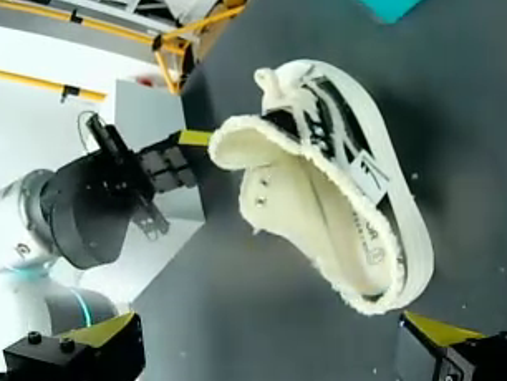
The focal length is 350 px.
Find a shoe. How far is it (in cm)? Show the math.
Pixel: (328, 206)
Edge pixels: (254, 231), (394, 153)
Size in the image = sqrt((394 - 254)^2 + (231 - 153)^2) = 160 px
Real size: about 12.6 cm
Depth = focal length * real size / size in the image = 350 * 12.6 / 160 = 27.6 cm
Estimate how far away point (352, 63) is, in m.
0.341
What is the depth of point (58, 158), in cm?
164.0
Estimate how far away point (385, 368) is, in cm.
26.6
